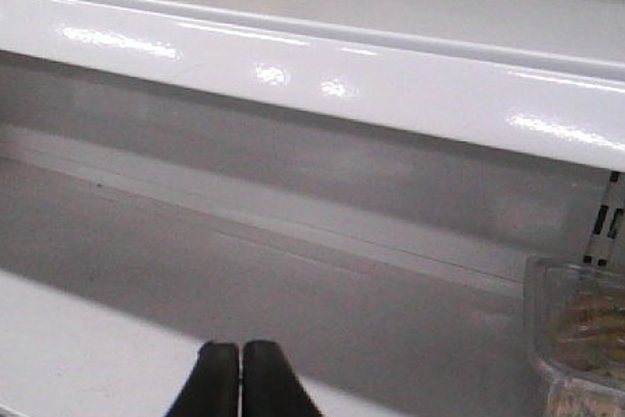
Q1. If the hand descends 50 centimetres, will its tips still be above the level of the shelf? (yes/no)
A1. No.

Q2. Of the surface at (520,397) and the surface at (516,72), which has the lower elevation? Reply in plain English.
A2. The one that's lower is the surface at (520,397).

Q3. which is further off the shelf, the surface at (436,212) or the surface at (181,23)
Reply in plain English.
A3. The one that's higher is the surface at (181,23).

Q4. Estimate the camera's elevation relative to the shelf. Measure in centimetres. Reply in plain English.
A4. The camera is 36 centimetres above the shelf.

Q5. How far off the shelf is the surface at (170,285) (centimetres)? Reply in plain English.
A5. Relative to the shelf, the height of the surface at (170,285) is 0 centimetres.

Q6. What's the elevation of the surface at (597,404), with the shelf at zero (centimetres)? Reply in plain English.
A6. Relative to the shelf, the height of the surface at (597,404) is 7 centimetres.

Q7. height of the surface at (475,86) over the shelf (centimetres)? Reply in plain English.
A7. Measured up from the shelf, the surface at (475,86) is at 29 centimetres.

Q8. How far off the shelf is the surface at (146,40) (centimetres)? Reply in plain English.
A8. Relative to the shelf, the height of the surface at (146,40) is 29 centimetres.

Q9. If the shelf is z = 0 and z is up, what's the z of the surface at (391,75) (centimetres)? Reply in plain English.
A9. The surface at (391,75) is 29 centimetres above the shelf.

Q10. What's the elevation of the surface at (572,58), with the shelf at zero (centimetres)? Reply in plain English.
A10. Relative to the shelf, the height of the surface at (572,58) is 30 centimetres.

